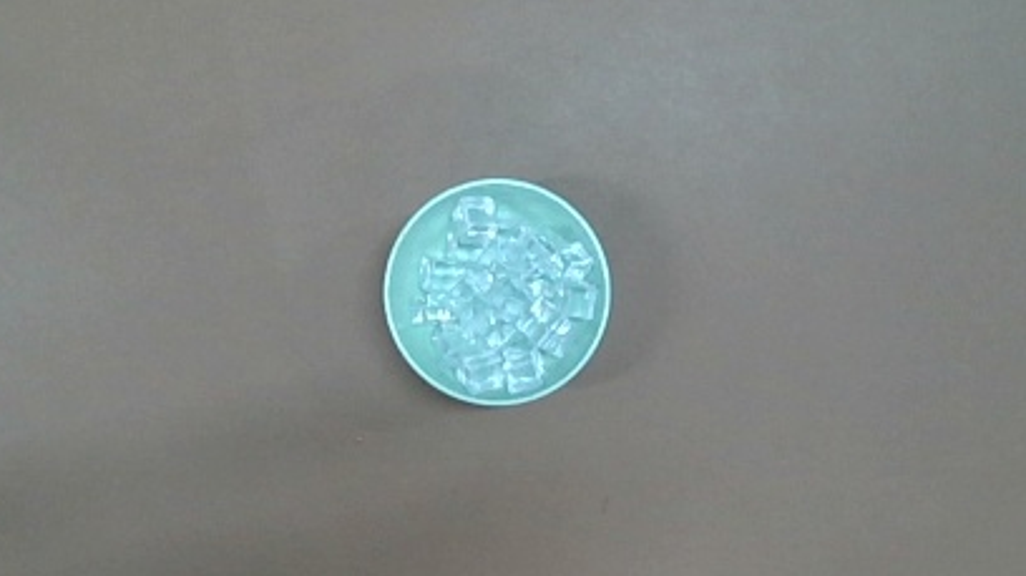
the green bowl width estimate (centimeters) = 13.4
depth to the green bowl (centimeters) = 57.9
